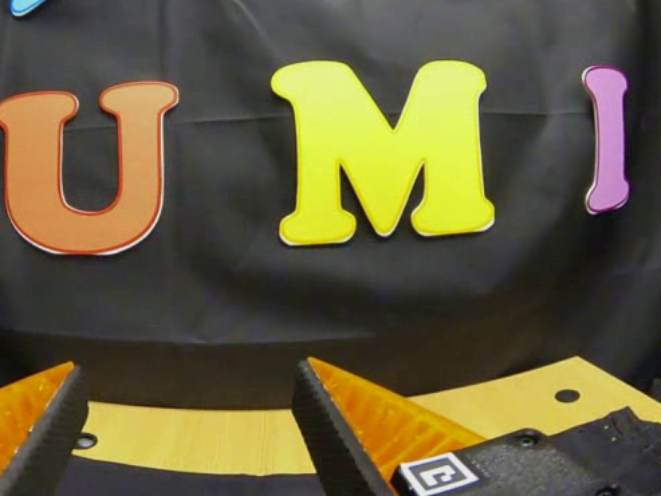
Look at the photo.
what is distance of point (425, 43) to the camera
Measure in centimetres. Answer in a sentence.
Answer: From the look of it, point (425, 43) is 60.3 cm from the camera.
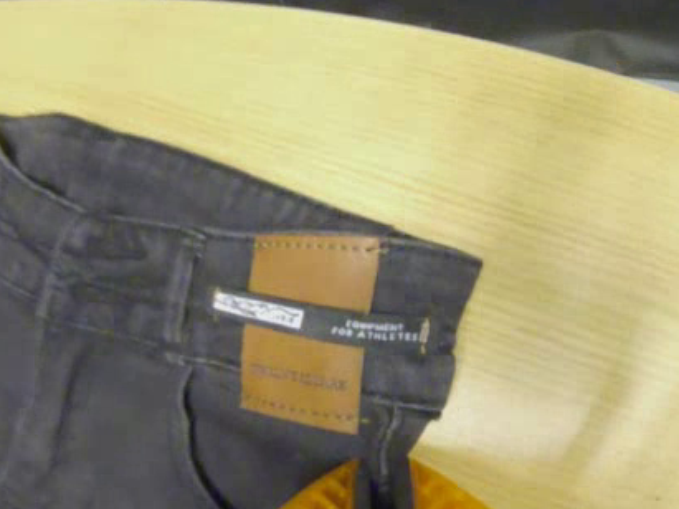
what is distance of point (83, 52) to the camera
Measure in centimetres. Answer in a sentence.
Answer: From the look of it, point (83, 52) is 25.7 cm from the camera.
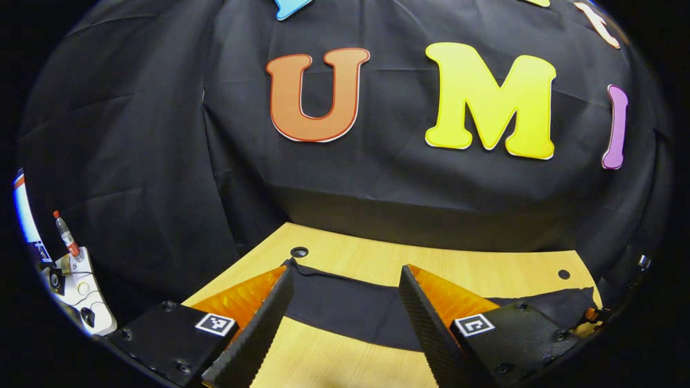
what is distance of point (261, 262) to the camera
Measure in centimetres. Answer in a sentence.
Answer: From the look of it, point (261, 262) is 59.8 cm from the camera.
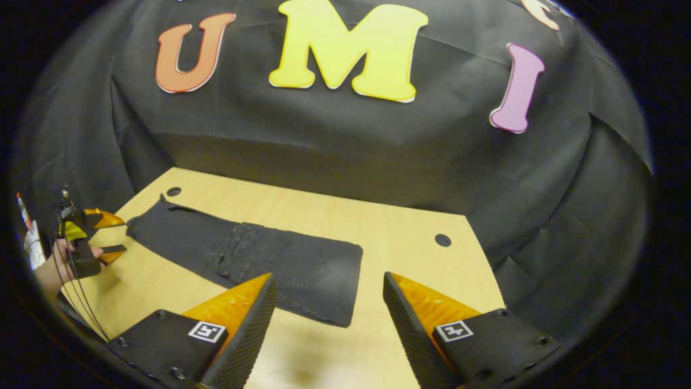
what is distance of point (156, 130) to the camera
Measure in centimetres. Answer in a sentence.
Answer: From the look of it, point (156, 130) is 43.3 cm from the camera.
